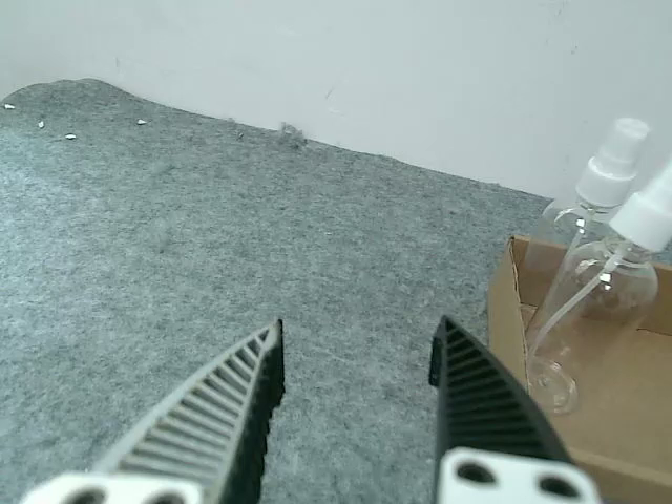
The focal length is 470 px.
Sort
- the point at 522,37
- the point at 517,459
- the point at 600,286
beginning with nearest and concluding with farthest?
the point at 517,459
the point at 600,286
the point at 522,37

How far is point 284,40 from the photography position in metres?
0.557

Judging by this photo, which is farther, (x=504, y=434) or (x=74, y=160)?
(x=74, y=160)

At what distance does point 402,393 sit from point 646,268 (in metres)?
0.147

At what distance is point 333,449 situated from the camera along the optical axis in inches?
9.94

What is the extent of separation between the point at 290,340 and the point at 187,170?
26.4cm

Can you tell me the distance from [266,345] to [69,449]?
7.63 inches

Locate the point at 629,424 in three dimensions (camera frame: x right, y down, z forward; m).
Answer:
(0.175, 0.101, 0.282)

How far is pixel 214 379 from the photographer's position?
3.98 inches

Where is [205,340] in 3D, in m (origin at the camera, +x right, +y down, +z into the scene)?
(-0.085, 0.056, 0.312)

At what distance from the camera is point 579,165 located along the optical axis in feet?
1.677

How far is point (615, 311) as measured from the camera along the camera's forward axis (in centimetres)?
24.6

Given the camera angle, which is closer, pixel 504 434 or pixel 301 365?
pixel 504 434

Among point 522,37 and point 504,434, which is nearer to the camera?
point 504,434

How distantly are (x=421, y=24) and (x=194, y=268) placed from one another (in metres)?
0.343

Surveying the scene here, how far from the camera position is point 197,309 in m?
0.335

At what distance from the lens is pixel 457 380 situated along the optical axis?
104 millimetres

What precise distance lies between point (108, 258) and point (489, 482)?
1.181 ft

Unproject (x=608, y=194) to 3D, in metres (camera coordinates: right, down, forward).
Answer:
(0.154, -0.034, 0.267)

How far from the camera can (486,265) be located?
1.351 ft

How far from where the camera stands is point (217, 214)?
436 mm

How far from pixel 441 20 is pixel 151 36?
1.225ft

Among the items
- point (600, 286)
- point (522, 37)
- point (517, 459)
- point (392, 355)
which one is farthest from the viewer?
point (522, 37)
